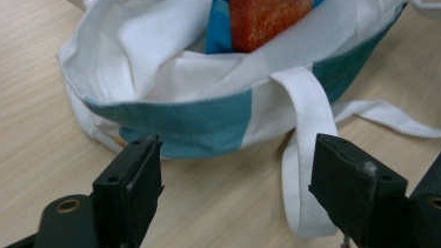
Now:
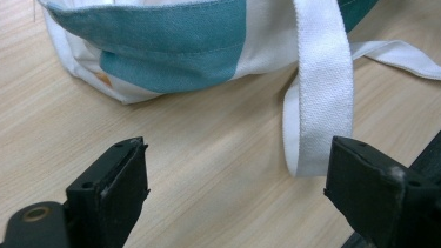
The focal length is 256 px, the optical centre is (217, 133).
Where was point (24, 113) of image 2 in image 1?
[44, 173]
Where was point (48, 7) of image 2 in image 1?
[84, 101]
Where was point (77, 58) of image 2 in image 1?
[97, 125]
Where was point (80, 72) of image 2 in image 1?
[98, 135]
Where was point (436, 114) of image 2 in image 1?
[415, 167]
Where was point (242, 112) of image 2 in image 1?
[245, 169]
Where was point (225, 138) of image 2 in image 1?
[230, 194]
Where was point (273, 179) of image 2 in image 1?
[274, 233]
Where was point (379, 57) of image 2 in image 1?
[364, 114]
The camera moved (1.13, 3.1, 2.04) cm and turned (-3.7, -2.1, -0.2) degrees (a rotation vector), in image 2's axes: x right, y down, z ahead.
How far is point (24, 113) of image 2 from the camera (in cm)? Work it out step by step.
Same point in image 1: (44, 173)
Lens distortion: small
Without the rotation = (44, 173) rotated by (3.7, 2.1, 0.2) degrees = (59, 155)
Parallax in y = 155 - 113 = 42 px
Pixels from centre = 155 - 133 = 22 px
Depth = (focal length * move down - pixels from centre * move ahead) / parallax = (256 * 3.1 - 22 * 2.04) / 42 = (793.6 - 44.88) / 42 = 748.72 / 42 = 17.8 cm
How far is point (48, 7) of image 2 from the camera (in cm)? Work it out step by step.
Same point in image 1: (84, 101)
Lens distortion: small
Without the rotation = (84, 101) rotated by (3.7, 2.1, 0.2) degrees = (95, 84)
Parallax in y = 84 - 7 = 77 px
Pixels from centre = 84 - 133 = -49 px
Depth = (focal length * move down - pixels from centre * move ahead) / parallax = (256 * 3.1 - (-49) * 2.04) / 77 = (793.6 - (-99.96)) / 77 = 893.56 / 77 = 11.6 cm
